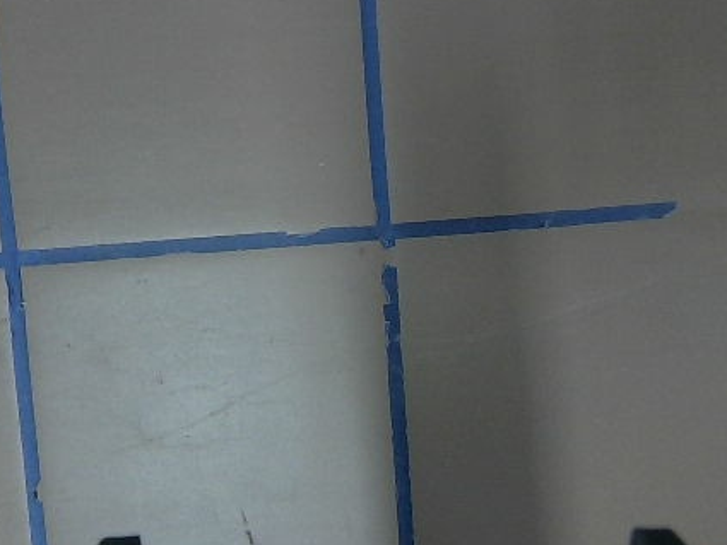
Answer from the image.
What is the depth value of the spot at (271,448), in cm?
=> 51.6 centimetres, roughly.
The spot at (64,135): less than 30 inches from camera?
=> Yes.
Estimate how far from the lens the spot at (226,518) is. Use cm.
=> Roughly 51.9 centimetres.
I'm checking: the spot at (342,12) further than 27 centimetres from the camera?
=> Yes.
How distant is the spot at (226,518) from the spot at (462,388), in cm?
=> Close to 17.7 centimetres.
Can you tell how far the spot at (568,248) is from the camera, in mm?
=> The camera is 514 millimetres from the spot at (568,248).
